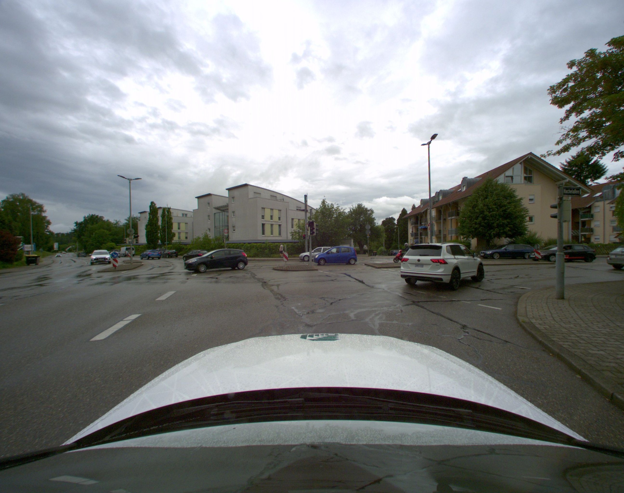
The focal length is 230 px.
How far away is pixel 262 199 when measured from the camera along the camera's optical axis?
41.5 meters

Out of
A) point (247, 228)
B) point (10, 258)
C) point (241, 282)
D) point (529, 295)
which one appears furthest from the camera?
point (247, 228)

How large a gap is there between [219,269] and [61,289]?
23.0 ft

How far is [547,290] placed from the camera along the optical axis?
7585mm

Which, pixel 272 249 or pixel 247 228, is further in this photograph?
pixel 247 228

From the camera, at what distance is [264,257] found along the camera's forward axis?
101 feet

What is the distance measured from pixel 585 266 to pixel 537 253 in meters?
2.73

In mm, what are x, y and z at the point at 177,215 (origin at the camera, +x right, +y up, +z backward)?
(-40903, 8636, -68687)

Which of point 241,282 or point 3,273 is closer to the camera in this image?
point 241,282

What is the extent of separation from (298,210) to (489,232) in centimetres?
3304

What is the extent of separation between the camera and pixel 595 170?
215ft

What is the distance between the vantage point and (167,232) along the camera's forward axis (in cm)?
5267

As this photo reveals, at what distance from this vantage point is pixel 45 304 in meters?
7.10

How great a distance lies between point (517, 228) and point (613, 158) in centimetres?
1983

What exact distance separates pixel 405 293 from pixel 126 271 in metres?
19.8

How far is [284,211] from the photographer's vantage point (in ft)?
150

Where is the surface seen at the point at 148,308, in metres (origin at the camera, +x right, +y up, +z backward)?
(-4.46, -1.67, -6.19)

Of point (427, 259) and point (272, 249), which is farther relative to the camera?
point (272, 249)

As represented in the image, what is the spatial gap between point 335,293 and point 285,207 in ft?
131

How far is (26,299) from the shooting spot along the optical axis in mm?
8149

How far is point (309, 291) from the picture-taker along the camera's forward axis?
8.06 m

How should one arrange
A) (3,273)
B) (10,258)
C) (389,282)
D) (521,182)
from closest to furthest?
(389,282) → (3,273) → (10,258) → (521,182)

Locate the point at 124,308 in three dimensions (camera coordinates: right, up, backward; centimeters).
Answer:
(-509, -167, -620)
